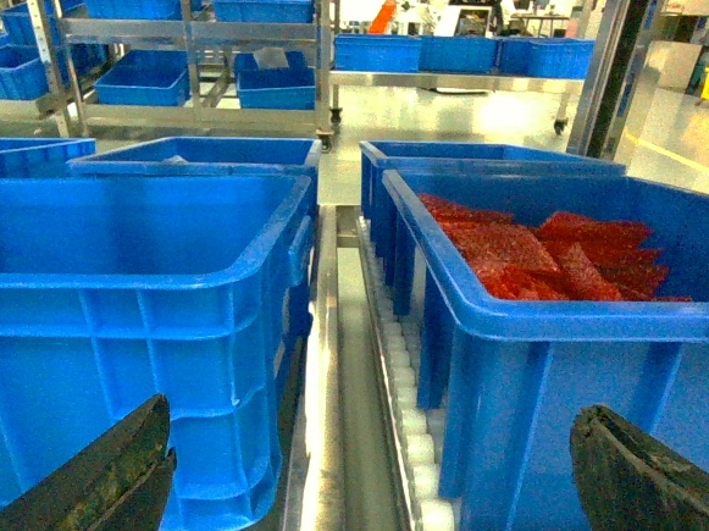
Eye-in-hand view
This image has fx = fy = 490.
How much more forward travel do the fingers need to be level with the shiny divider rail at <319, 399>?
26.8 centimetres
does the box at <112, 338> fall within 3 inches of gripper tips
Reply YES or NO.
NO
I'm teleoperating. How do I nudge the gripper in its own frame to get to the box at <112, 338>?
11.6 centimetres left; 6.8 centimetres down; 12.1 centimetres forward
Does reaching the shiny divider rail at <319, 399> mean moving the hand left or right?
left
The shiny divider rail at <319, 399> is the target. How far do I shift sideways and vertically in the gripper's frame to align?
2.0 centimetres left; 23.8 centimetres down
